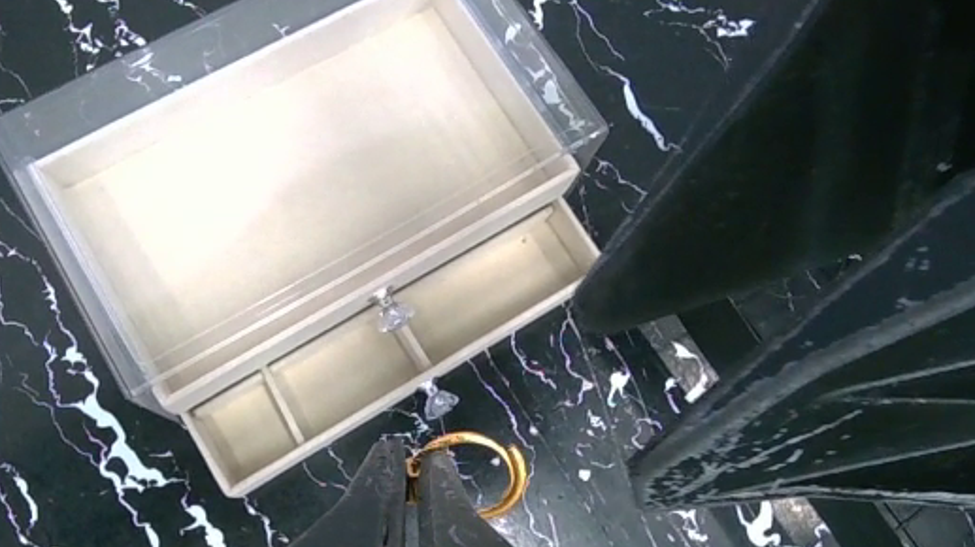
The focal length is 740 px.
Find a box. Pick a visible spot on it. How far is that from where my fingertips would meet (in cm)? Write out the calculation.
Where the fingertips would meet: at (417, 462), depth ≈ 14.9 cm
Box: at (368, 129), depth ≈ 37.7 cm
Forward = object depth - fingertip depth = 37.7 - 14.9 = 22.8 cm
Right of the fingertips ≈ -2.8 cm
Down from the fingertips ≈ -14.1 cm
Straight-line distance = sqrt(forward^2 + right^2 + down^2) = sqrt(22.8^2 + (-2.8)^2 + (-14.1)^2) = 27.0 cm
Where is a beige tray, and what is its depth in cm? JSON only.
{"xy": [270, 421], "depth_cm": 38.3}
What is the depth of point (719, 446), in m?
0.115
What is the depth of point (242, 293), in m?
0.355
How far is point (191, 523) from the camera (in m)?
0.379
